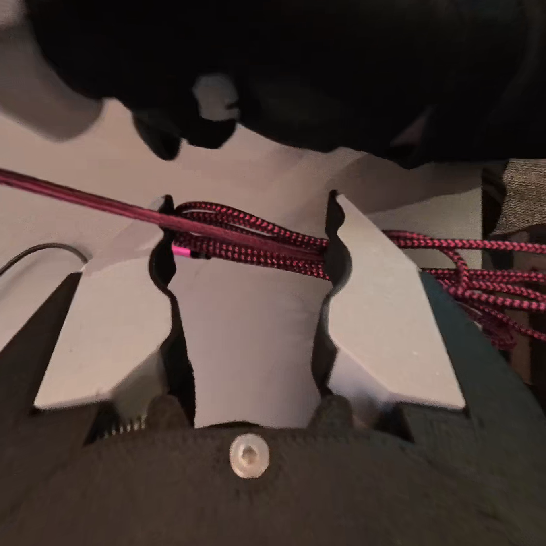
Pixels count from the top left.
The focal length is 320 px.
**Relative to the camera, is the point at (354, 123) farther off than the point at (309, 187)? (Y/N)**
N.

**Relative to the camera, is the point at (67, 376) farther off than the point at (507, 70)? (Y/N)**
N.

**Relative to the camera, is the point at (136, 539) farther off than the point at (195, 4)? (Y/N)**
N.

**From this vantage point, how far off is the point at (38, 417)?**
Around 5.9 centimetres.

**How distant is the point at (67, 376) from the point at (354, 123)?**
Around 13.8 centimetres.

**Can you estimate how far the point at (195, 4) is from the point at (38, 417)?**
Around 9.6 centimetres.

